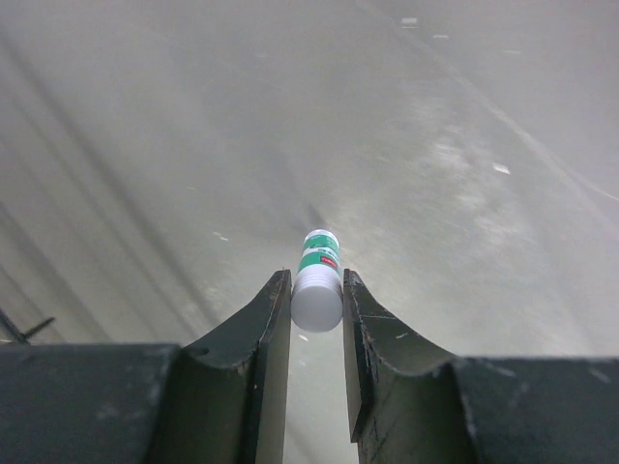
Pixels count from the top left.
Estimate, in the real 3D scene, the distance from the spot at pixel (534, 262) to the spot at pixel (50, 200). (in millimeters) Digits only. 305
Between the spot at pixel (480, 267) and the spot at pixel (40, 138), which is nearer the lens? spot at pixel (40, 138)
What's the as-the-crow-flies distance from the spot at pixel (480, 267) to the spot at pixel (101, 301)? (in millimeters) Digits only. 243
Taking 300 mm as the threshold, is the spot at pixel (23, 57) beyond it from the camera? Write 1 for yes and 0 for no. 0
